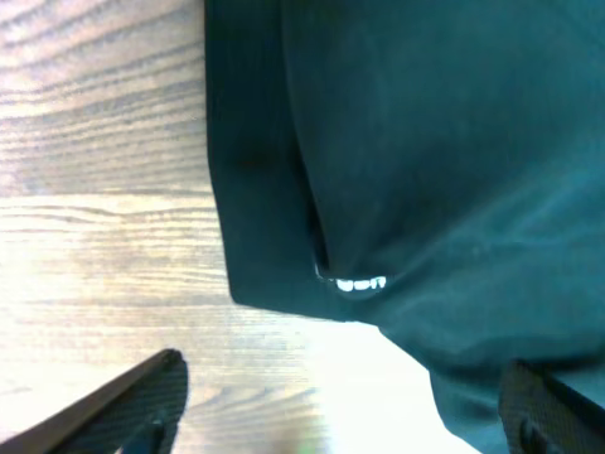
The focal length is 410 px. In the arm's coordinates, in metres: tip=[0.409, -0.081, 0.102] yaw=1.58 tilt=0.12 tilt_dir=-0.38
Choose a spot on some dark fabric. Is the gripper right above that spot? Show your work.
Dark fabric: pixel (478, 150)
Where the gripper would land: (356, 177)
Offset right in the picture: about 0.050 m
Offset up in the picture: about 0.016 m
Picture right, in the arm's axes = (cos(yaw), sin(yaw)) = (cos(1.58), sin(1.58)) = (-0.009, 1.000)
Picture up, in the arm's axes = (-sin(yaw), cos(yaw)) = (-1.000, -0.009)
Move = offset right * picture right + offset up * picture up = 0.050 * (-0.009, 1.000) + 0.016 * (-1.000, -0.009) = (-0.016, 0.050) m
Target = tip + move = (0.409, -0.081) + (-0.016, 0.050) = (0.393, -0.031) m
Distance to move = sqrt((-0.016)^2 + 0.050^2) = 0.052 m
Lined up (within 0.02 m)? 0.052 >= 0.02, so no
